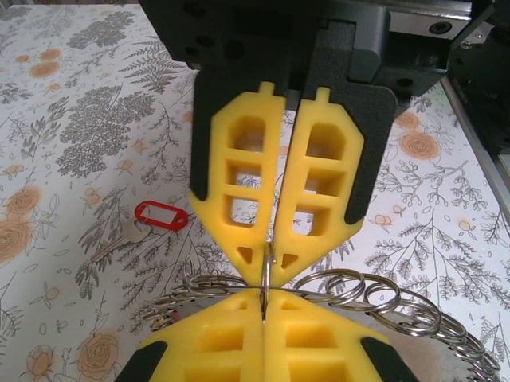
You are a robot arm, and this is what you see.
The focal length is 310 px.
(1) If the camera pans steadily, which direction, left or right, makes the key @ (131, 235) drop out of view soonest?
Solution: Right.
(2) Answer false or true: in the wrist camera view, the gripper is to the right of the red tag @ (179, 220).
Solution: True.
